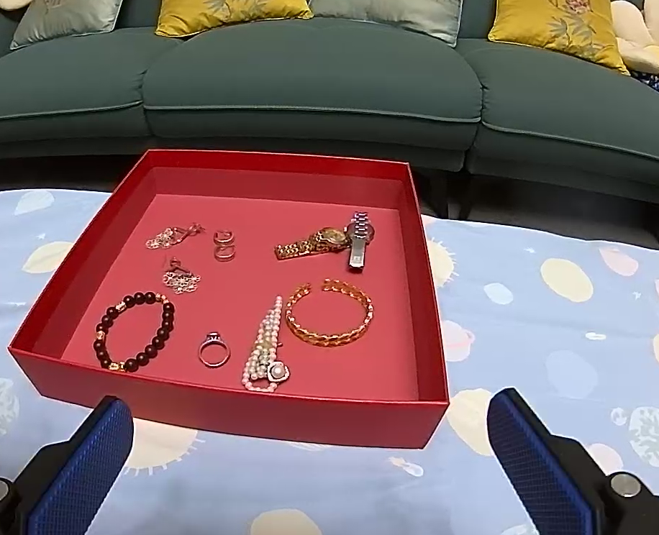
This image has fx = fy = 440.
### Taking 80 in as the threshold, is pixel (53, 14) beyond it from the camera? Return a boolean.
false

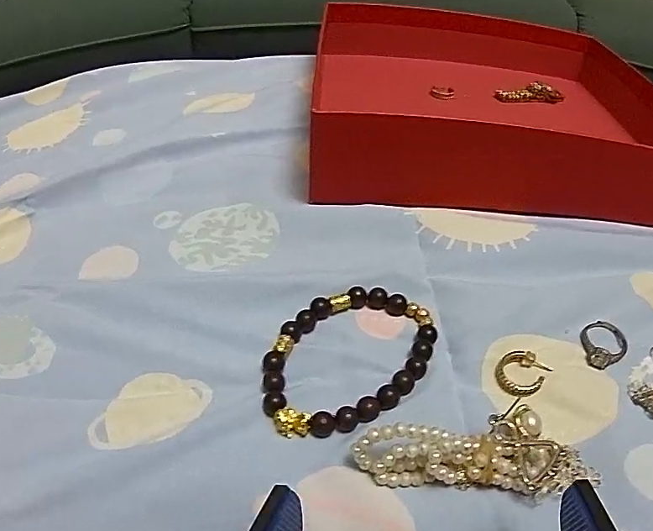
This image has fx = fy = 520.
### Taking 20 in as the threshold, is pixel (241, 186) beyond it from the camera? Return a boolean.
false

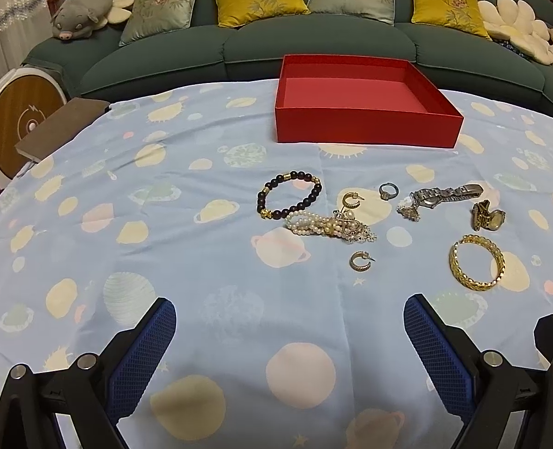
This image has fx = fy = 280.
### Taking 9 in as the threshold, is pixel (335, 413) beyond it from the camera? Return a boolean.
false

